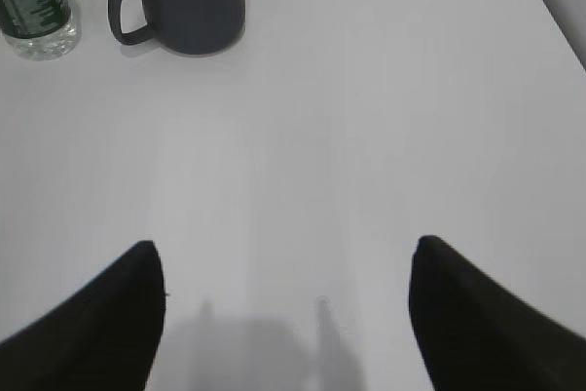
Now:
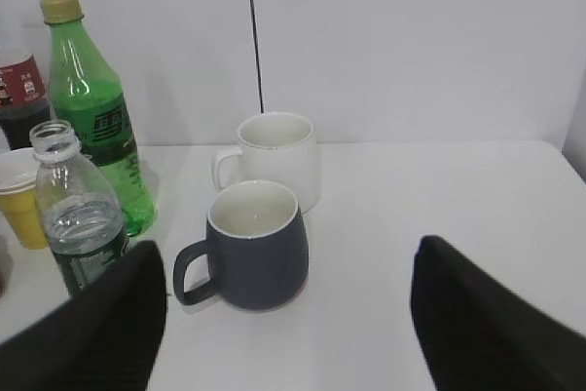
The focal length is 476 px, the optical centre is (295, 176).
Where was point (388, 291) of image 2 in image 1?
[321, 42]
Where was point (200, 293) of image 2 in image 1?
[137, 36]
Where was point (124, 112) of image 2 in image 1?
out of view
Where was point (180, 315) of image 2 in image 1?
[120, 59]
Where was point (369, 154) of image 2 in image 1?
out of view
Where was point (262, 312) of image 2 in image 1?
[200, 58]
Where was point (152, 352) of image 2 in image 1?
on the gripper
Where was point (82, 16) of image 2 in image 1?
out of view
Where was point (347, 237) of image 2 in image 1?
out of view
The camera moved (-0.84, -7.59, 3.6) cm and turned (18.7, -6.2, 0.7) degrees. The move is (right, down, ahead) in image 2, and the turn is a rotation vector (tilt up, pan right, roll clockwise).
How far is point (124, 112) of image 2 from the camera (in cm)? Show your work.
In image 1: out of view, so can't triangulate
Estimated depth ≈ 44.2 cm
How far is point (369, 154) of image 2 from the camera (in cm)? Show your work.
In image 1: out of view, so can't triangulate
Estimated depth ≈ 60.5 cm
